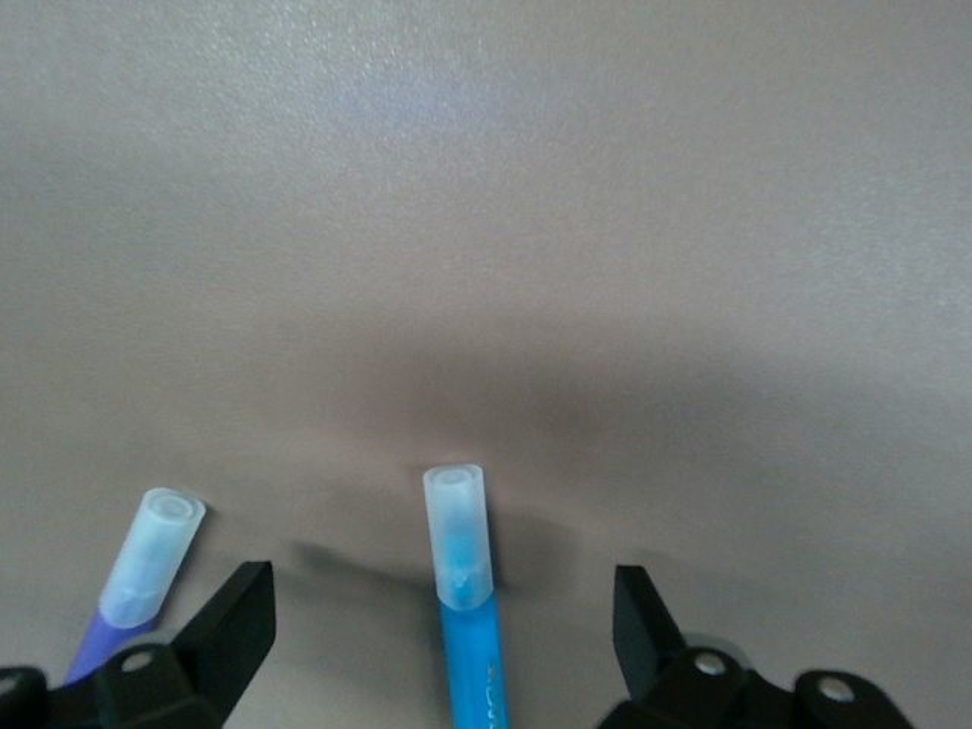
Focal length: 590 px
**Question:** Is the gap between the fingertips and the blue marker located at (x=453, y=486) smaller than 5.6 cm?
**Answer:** Yes.

